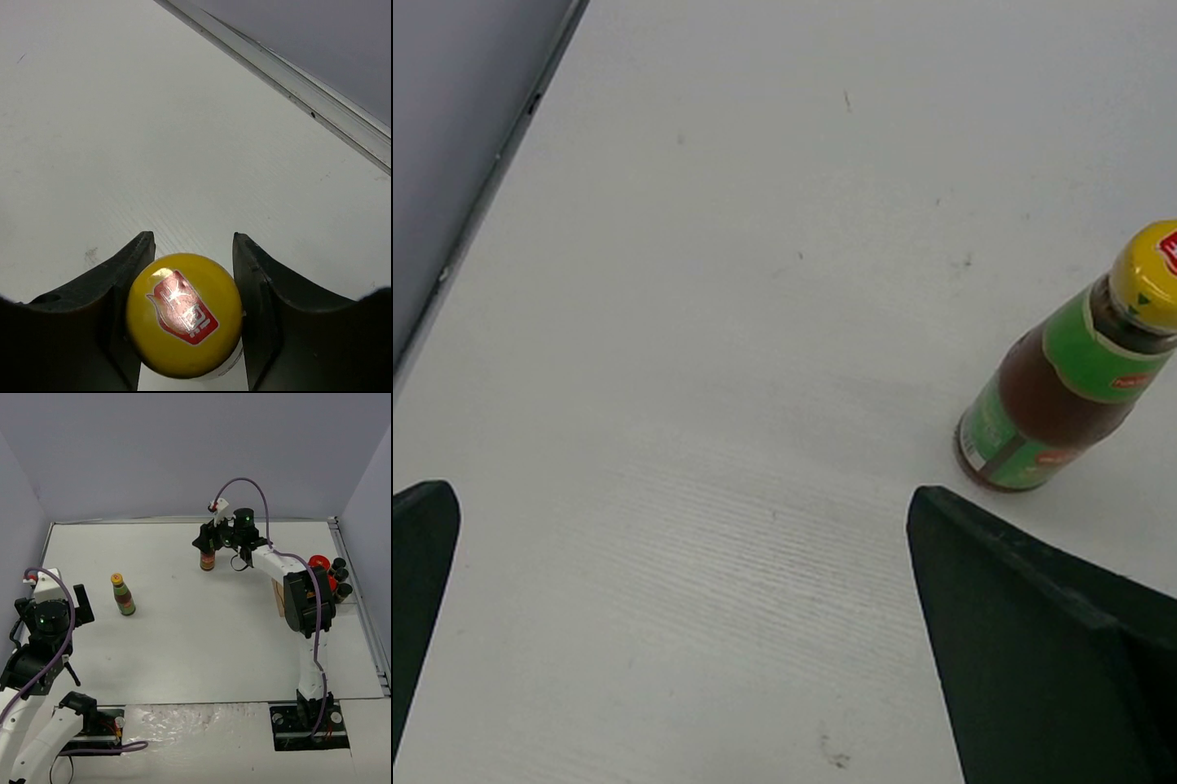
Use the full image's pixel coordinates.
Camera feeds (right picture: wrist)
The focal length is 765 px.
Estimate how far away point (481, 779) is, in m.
0.358
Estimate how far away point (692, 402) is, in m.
0.415
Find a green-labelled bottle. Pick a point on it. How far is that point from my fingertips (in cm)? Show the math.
Where the fingertips would meet: at (681, 500), depth: about 14.9 cm
Green-labelled bottle: at (1094, 367), depth: about 25.4 cm
Ahead = object depth - fingertip depth = 25.4 - 14.9 = 10.5 cm
Right of the fingertips: about 13.4 cm
Down from the fingertips: about -3.2 cm
Straight-line distance = sqrt(ahead^2 + right^2 + down^2) = sqrt(10.5^2 + 13.4^2 + (-3.2)^2) = 17.3 cm
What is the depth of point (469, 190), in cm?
51.2
